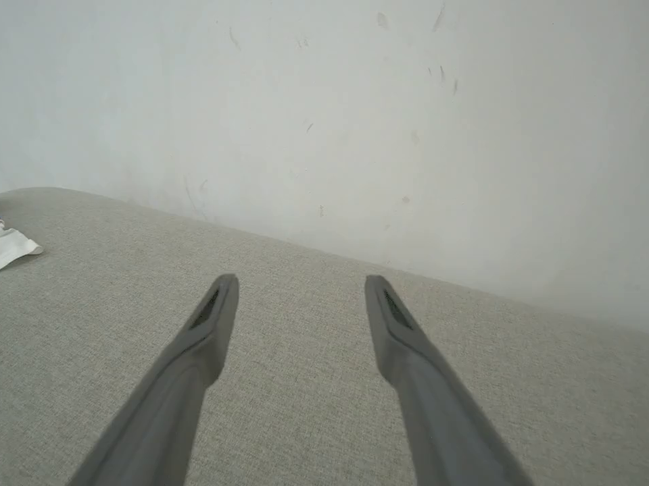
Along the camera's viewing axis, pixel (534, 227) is 17.6 inches out.
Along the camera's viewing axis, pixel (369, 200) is 20.0 inches out.
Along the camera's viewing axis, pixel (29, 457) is 6.6 inches out.
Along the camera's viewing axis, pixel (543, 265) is 18.2 inches out.
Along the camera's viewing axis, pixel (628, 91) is 14.1 inches out.
